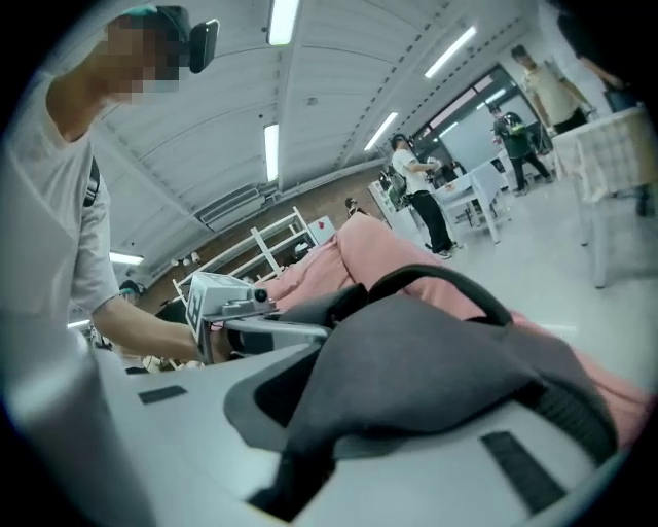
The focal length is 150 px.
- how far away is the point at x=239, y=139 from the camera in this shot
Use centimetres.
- 168.9 centimetres
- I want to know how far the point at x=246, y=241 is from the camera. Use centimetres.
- 289.4 centimetres
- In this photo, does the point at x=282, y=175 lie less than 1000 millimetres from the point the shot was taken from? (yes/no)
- no
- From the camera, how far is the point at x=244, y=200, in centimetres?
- 284.1 centimetres
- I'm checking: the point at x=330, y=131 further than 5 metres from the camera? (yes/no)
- no
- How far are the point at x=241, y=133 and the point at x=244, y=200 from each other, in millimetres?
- 1431 millimetres
